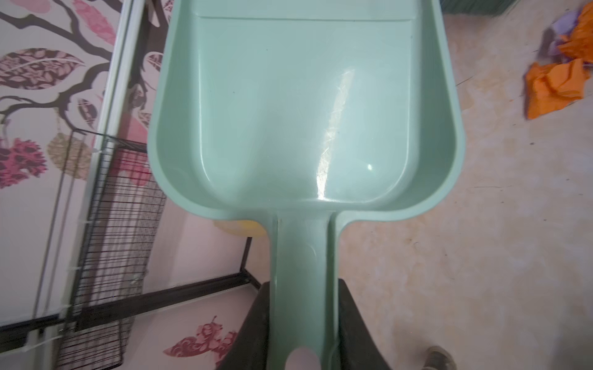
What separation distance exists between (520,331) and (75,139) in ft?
2.654

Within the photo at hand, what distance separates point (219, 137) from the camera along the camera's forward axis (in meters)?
0.130

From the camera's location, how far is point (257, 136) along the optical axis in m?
0.130

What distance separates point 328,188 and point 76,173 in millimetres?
538

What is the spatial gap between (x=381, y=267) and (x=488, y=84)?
1.212ft

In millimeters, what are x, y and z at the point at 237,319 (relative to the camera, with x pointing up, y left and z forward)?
(-376, 172, 583)

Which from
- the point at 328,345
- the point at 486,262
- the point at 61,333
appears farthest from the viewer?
the point at 61,333

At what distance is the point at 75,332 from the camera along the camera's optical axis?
1.339ft

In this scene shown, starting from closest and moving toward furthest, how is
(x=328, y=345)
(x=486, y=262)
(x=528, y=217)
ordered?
(x=328, y=345)
(x=528, y=217)
(x=486, y=262)

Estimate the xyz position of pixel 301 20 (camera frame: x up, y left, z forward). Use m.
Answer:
(0.092, -0.002, 0.130)

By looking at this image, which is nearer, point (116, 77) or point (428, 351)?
point (428, 351)

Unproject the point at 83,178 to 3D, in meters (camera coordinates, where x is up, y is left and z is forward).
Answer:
(-0.004, 0.434, 0.417)

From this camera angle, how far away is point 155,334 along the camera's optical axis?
47.6cm

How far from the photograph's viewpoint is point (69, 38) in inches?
14.73

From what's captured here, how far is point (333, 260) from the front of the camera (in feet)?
0.250

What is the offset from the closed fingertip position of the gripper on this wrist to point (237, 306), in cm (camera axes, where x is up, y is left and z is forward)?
(-31.6, 18.4, 53.5)

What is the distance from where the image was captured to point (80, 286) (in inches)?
16.83

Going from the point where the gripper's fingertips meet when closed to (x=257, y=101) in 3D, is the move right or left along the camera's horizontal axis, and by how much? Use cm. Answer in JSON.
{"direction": "left", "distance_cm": 2.6}

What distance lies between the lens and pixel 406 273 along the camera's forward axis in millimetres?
400

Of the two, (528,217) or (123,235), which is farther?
(123,235)

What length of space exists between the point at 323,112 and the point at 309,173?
0.037m

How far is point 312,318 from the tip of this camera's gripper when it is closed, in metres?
0.022

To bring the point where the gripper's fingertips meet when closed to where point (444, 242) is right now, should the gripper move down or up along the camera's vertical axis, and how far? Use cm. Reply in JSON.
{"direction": "down", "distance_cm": 5.8}

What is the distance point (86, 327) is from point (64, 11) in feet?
1.857

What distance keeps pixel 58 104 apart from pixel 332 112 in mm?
532

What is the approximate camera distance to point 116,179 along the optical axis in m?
0.440
